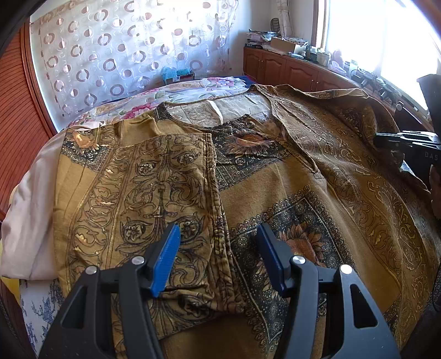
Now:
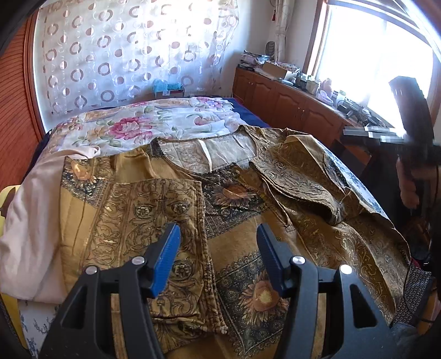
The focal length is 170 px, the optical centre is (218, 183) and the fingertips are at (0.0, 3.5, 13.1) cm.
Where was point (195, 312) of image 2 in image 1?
[201, 282]
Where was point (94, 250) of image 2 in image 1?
[87, 211]
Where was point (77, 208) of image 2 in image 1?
[75, 172]
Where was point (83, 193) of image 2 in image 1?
[83, 158]
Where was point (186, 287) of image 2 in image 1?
[192, 250]
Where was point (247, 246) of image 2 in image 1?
[267, 199]
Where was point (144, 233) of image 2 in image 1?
[145, 189]
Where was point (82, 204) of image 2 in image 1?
[82, 169]
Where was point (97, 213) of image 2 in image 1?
[97, 177]
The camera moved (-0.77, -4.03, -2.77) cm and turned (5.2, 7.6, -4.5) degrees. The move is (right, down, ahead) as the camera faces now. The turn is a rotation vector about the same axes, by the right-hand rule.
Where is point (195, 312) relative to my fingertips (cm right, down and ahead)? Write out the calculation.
Same point in image 1: (201, 282)
Lens distortion: too large to triangulate
Estimated depth ≈ 11.2 cm
Right of the camera ≈ -2.0 cm
Down from the camera ≈ 10.8 cm
From the fingertips = (right, down, depth) - fingertips = (-2.0, 10.8, 11.2) - (0.0, 3.5, 13.1) = (-2.0, 7.3, -1.9) cm
Would closing now pinch that exact spot? no
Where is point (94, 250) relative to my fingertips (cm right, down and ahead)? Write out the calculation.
Same point in image 1: (87, 211)
Lens distortion: noticeable, but triangulation still works here
With the camera's turn undone = (87, 211) rotated by (-5.2, -7.6, 4.5) degrees = (41, 219)
Shift in x = 41 - 94 = -53 px
Pixels from centre = 41 - 218 = -177 px
Depth = (focal length * move right - pixels from centre * move ahead) / shift = (170 * (-0.77) - (-177) * (-2.77)) / (-53) = (-130.9 - 490.29) / (-53) = -621.19 / (-53) = 11.7 cm
Right of the camera ≈ -11.6 cm
Down from the camera ≈ 6.2 cm
From the fingertips = (right, down, depth) - fingertips = (-11.6, 6.2, 11.7) - (0.0, 3.5, 13.1) = (-11.6, 2.7, -1.4) cm
Would closing now pinch that exact spot? no
